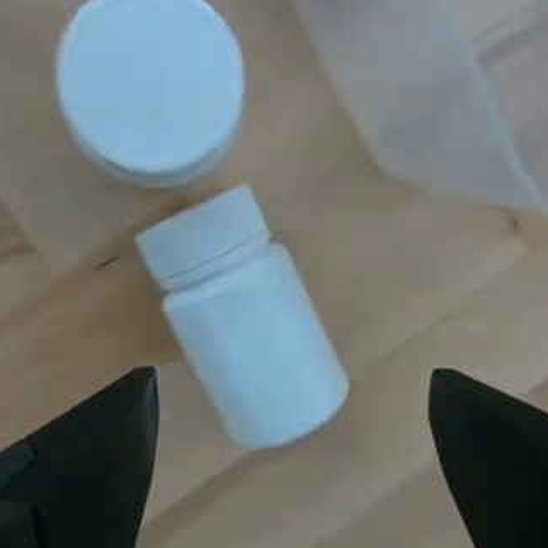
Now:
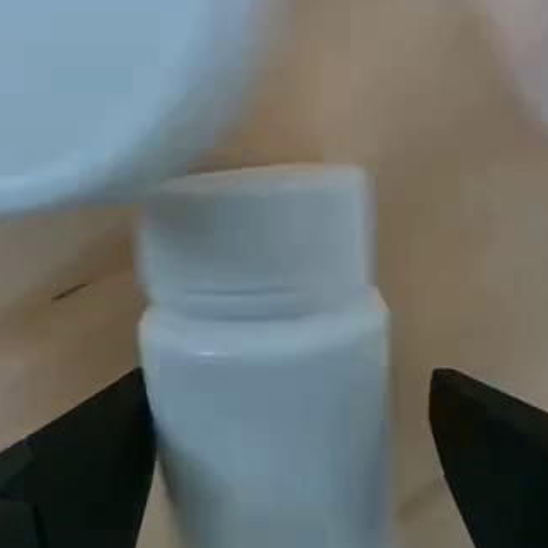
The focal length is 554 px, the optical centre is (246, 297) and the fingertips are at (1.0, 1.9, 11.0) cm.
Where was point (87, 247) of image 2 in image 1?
[114, 237]
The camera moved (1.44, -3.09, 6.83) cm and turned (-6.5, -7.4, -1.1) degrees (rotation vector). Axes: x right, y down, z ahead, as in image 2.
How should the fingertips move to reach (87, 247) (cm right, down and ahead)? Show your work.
Same point in image 1: (114, 237)
Lens distortion: small
Corrected for the turn = (114, 237) rotated by (6.5, 7.4, 1.1) degrees = (188, 172)
Disparity in x = 188 - 87 = 101 px
Pixels from centre = 188 - 246 = -58 px
Depth = (focal length * move right - pixels from centre * move ahead) / disparity = (554 * 1.44 - (-58) * 6.83) / 101 = (797.76 - (-396.14)) / 101 = 1193.9 / 101 = 11.8 cm
Right of the camera = (x - centre x) * depth / focal length = (87 - 246) * 11.8 / 554 = -3.4 cm
Down from the camera = (y - centre y) * depth / focal length = (247 - 297) * 11.8 / 554 = -1.1 cm
Offset = (right, down, depth) - fingertips = (-3.4, -1.1, 11.8) - (1.0, 1.9, 11.0) = (-4.4, -3.0, 0.8) cm
If I closed now, would that point be between the fingertips? no
